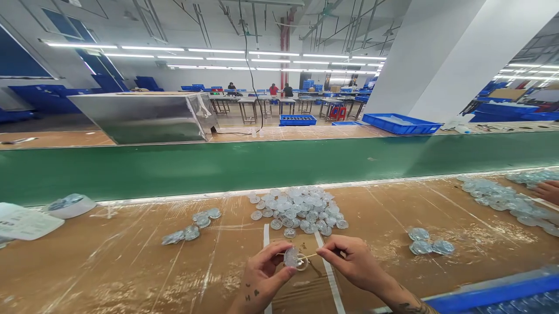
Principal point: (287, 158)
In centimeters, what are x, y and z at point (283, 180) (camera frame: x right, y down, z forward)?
(-3.8, 26.7, 123.3)

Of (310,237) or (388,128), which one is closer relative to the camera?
(310,237)

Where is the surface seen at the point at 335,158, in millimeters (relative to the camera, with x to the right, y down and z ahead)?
(423, 5, 1191)

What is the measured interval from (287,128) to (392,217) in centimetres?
115.1

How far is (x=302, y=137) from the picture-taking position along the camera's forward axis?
1138 mm

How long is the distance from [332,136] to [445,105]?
1.340 metres

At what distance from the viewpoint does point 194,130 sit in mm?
974

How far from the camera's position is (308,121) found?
227.6 cm

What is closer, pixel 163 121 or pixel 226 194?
pixel 226 194

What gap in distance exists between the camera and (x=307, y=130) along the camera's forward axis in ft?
4.246

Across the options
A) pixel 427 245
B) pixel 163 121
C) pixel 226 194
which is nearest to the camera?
pixel 427 245

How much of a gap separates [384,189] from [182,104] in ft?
4.125

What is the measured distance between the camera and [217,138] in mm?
1153

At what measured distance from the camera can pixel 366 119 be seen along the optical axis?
1.669 meters

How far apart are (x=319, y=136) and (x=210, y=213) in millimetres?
1001

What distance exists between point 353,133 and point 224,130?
1.209m

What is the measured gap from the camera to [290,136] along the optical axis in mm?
1135

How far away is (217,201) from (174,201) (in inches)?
6.70

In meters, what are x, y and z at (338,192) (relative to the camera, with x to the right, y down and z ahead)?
(0.214, 0.195, 0.576)

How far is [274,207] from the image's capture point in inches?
18.16

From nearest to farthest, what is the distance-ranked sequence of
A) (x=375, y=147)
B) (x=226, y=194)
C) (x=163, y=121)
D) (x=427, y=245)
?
(x=427, y=245), (x=226, y=194), (x=163, y=121), (x=375, y=147)

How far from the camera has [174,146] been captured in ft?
3.323
